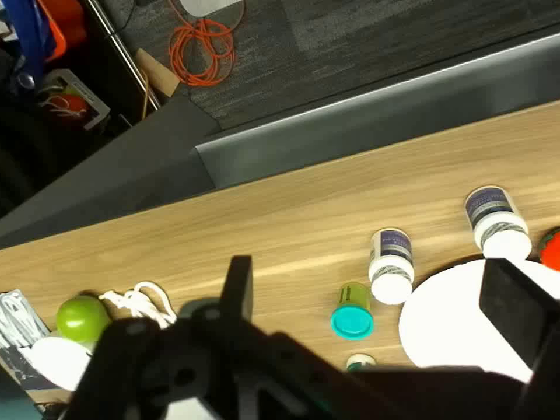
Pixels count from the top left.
For this image, determine the depth of point (149, 219). Use a full sentence.
=> The depth of point (149, 219) is 55.4 centimeters.
Pick the nearer of point (90, 72) and point (287, 401). Use a full sentence.
=> Checking point (90, 72) against point (287, 401), the one with less depth is point (287, 401).
Estimate the camera's range to point (481, 179). Use a full sentence.
=> Judging by eye, point (481, 179) is 44.0 centimeters from the camera.
Where along the depth axis is point (353, 108), counting from the camera? Use a full sentence.
=> Measured from the camera, point (353, 108) is 126.6 centimeters away.
Let me know the depth of point (445, 83). Use a full sentence.
=> Relative to the camera, point (445, 83) sits at a depth of 117.8 centimeters.
